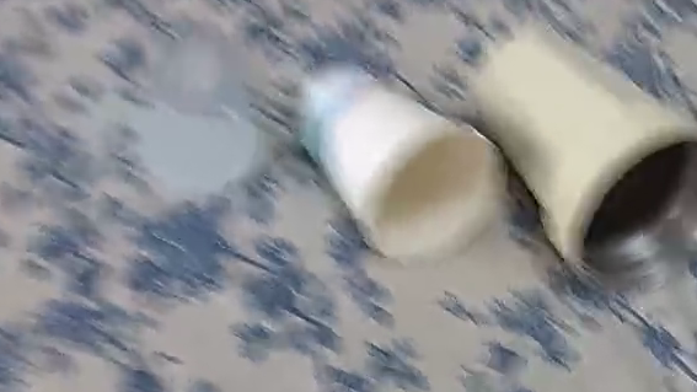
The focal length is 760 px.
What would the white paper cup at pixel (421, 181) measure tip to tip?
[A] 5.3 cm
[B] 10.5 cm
[B] 10.5 cm
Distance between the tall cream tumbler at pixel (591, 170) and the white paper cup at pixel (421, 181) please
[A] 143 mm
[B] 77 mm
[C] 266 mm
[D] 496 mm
[B] 77 mm
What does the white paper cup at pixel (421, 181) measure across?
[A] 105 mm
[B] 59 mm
[B] 59 mm
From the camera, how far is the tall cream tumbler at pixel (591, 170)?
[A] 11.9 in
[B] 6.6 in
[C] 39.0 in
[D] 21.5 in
[A] 11.9 in
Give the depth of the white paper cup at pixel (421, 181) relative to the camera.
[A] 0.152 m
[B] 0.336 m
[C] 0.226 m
[B] 0.336 m
